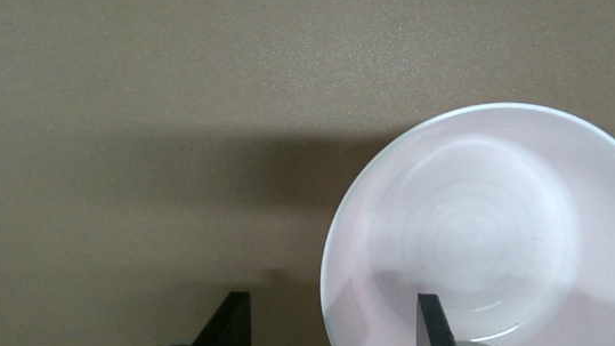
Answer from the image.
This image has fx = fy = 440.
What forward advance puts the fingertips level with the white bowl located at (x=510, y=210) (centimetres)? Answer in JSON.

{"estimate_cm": 2.6}

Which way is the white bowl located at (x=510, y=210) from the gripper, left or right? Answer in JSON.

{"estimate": "right"}

